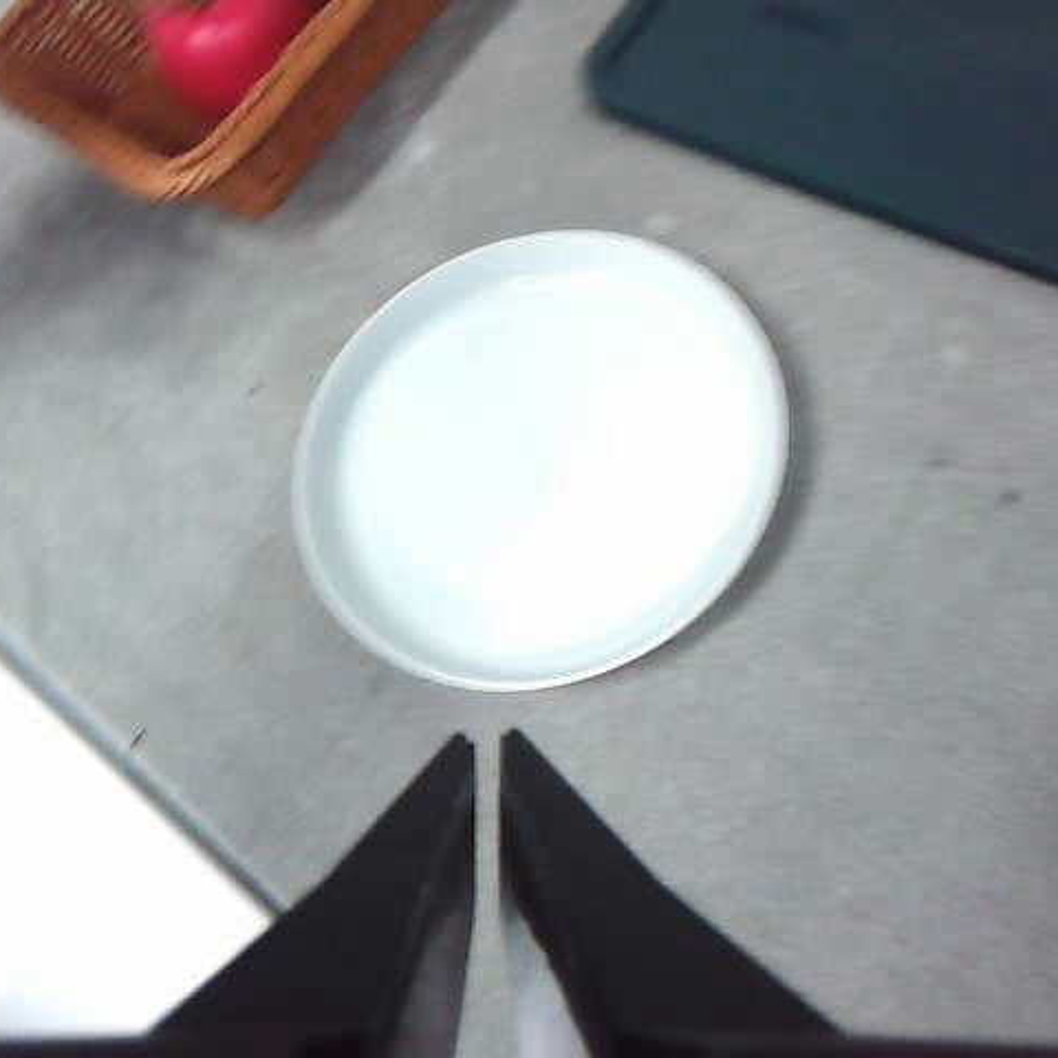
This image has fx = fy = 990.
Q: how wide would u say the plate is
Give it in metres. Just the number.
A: 0.186
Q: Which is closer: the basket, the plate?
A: plate
